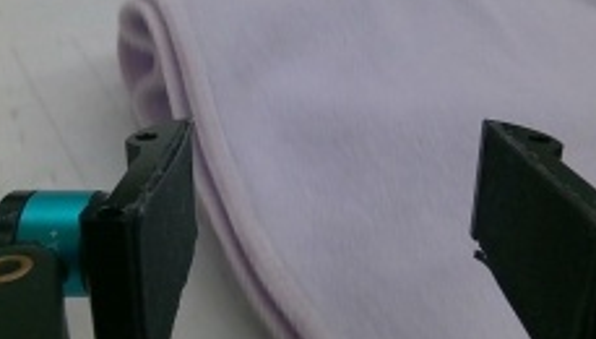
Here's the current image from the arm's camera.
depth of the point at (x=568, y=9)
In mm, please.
293 mm
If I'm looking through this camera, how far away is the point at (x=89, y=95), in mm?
171 mm
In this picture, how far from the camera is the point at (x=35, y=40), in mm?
178 mm
